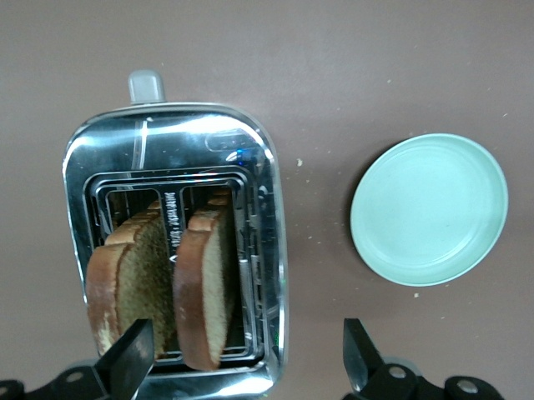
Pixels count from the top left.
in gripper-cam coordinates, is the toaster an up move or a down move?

up

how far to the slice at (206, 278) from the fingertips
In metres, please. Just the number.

0.054

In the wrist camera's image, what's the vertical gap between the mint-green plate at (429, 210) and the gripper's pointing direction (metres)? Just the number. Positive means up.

0.031

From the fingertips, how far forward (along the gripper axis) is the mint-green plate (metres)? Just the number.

0.259

